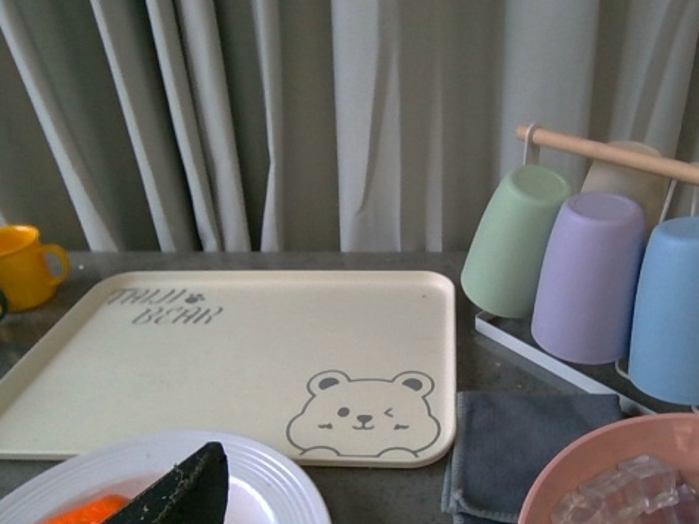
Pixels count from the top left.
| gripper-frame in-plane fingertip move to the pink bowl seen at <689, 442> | Right: 13.1cm; down: 13.3cm. |
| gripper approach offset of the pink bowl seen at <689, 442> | 15.9cm. |
